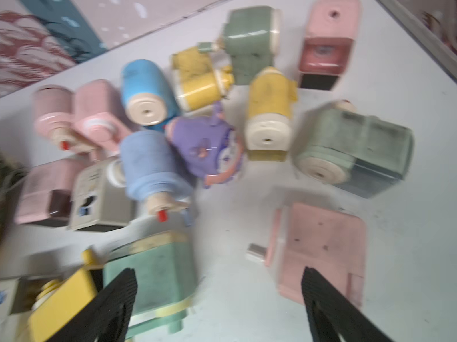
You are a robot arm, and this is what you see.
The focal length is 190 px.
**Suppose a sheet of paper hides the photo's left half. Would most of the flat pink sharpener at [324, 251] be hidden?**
No

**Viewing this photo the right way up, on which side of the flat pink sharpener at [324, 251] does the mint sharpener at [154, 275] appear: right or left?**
Left

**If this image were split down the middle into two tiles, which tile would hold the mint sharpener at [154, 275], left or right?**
Left

